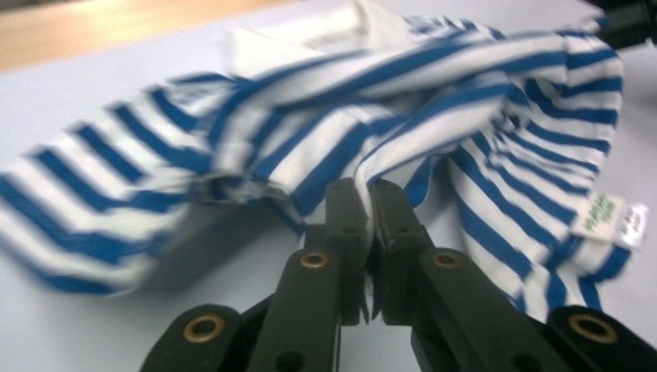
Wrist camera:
(1) please estimate depth for the point at (403, 151)
Answer in centimeters.
Solution: approx. 11 cm
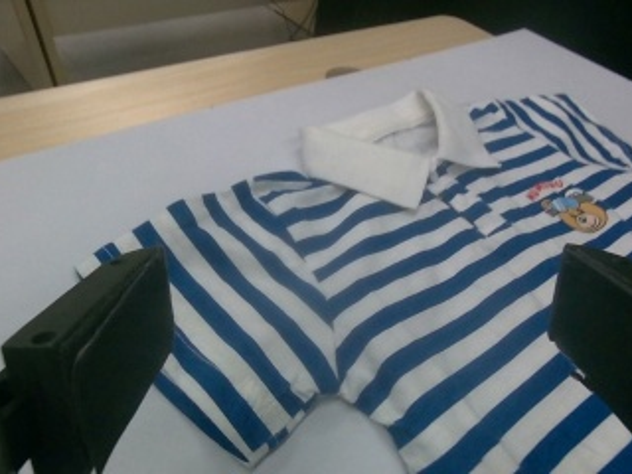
(2) please estimate depth for the point at (188, 158)
Answer in centimeters.
Solution: approx. 25 cm
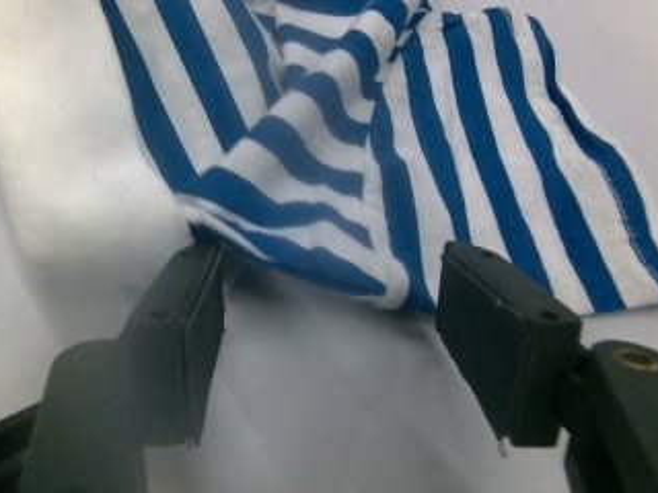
(3) please estimate depth for the point at (622, 95)
Answer in centimeters.
Solution: approx. 17 cm
